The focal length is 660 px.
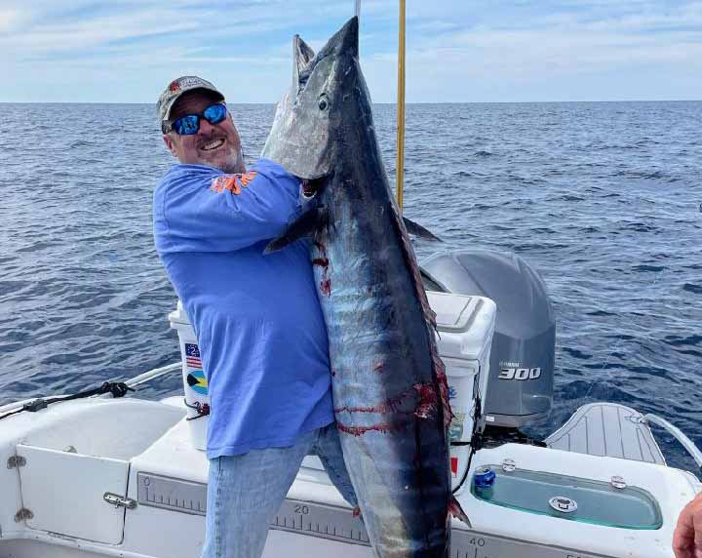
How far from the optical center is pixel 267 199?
197 cm

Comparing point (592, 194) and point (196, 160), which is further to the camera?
point (592, 194)

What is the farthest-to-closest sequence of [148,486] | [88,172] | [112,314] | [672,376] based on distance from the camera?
[88,172]
[112,314]
[672,376]
[148,486]

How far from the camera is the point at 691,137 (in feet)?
138

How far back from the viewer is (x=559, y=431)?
14.0 feet

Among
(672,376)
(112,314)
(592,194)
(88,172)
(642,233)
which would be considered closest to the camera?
(672,376)

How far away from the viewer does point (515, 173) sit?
2389 cm

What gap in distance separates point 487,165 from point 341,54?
82.0ft

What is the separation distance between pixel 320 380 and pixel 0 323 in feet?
26.6

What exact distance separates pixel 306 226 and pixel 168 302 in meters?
7.98

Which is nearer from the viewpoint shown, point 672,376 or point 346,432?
point 346,432

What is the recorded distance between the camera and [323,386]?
2.15 m

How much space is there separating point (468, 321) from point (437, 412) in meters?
0.68

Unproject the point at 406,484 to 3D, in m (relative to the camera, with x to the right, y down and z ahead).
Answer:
(0.18, 0.66, 2.10)

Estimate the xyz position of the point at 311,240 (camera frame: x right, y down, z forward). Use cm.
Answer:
(-13, -13, 214)

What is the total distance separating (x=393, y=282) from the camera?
6.79ft

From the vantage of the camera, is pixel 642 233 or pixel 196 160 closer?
pixel 196 160

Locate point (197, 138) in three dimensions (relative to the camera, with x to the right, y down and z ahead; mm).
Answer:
(-532, -488, 2270)

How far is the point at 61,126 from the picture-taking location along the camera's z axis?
5791cm

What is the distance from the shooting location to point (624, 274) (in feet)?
34.5

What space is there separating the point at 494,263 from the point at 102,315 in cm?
644

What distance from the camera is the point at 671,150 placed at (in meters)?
32.5

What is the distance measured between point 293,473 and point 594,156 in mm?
30956
